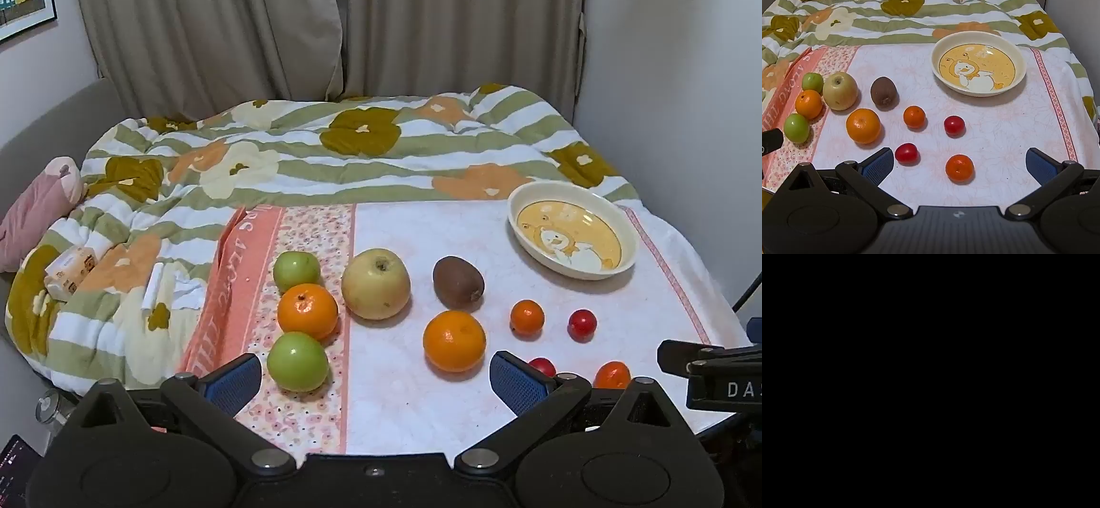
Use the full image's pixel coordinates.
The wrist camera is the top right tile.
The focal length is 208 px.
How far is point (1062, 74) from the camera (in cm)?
43.1
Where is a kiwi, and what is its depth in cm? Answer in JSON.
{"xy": [883, 93], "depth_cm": 34.8}
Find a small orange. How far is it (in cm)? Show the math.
Position in the image: (959, 168)
Edge pixels: (945, 169), (974, 169)
Size in pixels = 974 − 945 = 29 px
Actual size ≈ 4.1 cm
Distance = focal length × actual size ÷ size in pixels = 208 × 4.1 ÷ 29 = 29.4 cm
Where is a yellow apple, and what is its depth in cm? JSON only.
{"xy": [839, 91], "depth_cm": 32.8}
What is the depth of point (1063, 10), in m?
1.117
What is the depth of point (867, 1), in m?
1.021
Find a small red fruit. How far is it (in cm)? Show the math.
Position in the image: (906, 153)
Edge pixels: (905, 143), (907, 163)
Size in pixels = √((907 − 905)² + (163 − 143)²) = 20 px
Actual size ≈ 3.0 cm
Distance = focal length × actual size ÷ size in pixels = 208 × 3.0 ÷ 20 = 31.2 cm
